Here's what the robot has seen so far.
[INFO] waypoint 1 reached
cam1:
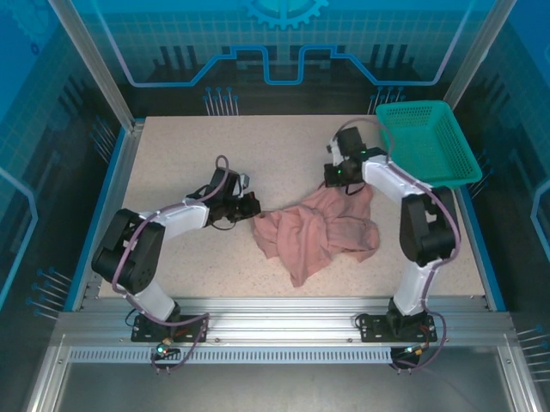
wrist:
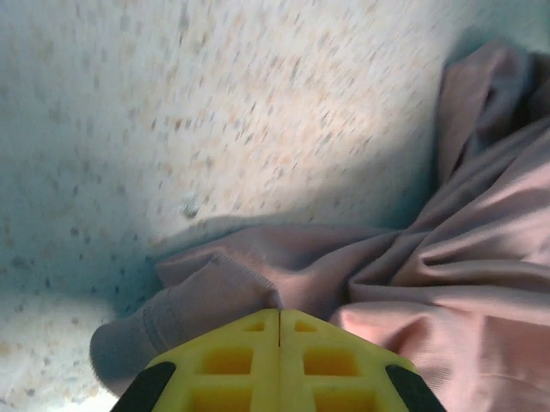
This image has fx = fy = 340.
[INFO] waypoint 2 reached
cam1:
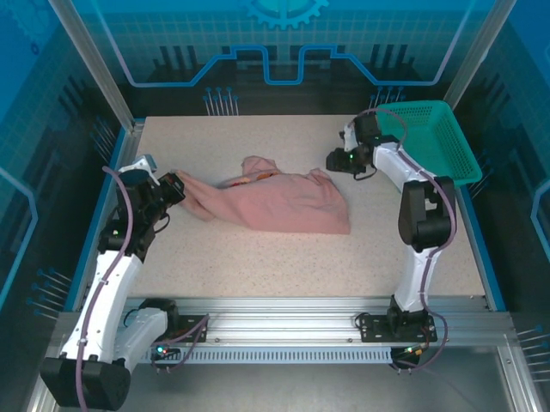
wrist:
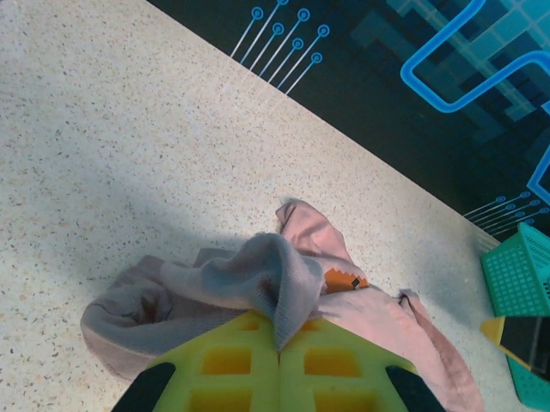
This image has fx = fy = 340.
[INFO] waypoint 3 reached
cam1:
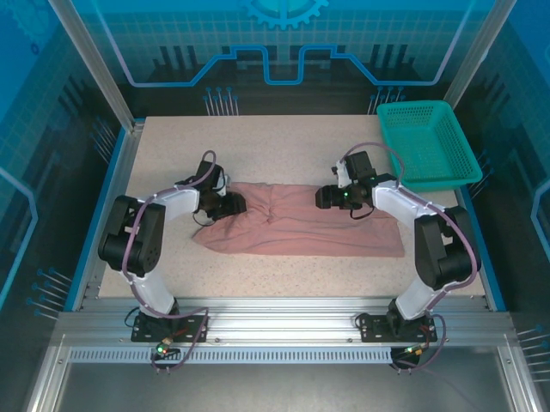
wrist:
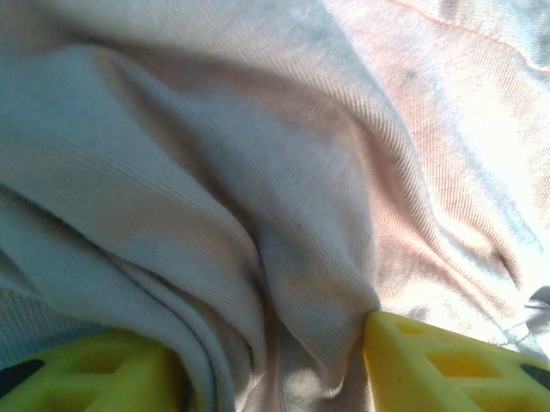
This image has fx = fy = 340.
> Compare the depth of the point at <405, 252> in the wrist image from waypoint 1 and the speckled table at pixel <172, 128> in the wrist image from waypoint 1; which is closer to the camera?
The speckled table at pixel <172, 128> in the wrist image from waypoint 1.
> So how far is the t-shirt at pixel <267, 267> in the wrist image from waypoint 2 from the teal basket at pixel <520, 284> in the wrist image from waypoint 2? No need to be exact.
Just about 71 cm.
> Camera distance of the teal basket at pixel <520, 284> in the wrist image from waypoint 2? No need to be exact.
It's roughly 61 cm from the lens.
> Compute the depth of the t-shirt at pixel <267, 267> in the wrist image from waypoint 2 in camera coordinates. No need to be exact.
Looks like 9 cm.
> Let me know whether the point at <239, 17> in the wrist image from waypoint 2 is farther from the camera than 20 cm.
yes
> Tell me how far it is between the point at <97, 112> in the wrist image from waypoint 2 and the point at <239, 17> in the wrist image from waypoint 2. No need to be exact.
Approximately 26 cm.
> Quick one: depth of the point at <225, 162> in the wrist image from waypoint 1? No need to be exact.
Its depth is about 14 cm.
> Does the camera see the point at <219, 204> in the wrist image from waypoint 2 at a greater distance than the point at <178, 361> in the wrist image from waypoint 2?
yes
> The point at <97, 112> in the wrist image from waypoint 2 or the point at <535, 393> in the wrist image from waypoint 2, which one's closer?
Looks like the point at <97, 112> in the wrist image from waypoint 2.
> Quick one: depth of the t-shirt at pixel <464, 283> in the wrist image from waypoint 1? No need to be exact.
Around 14 cm.
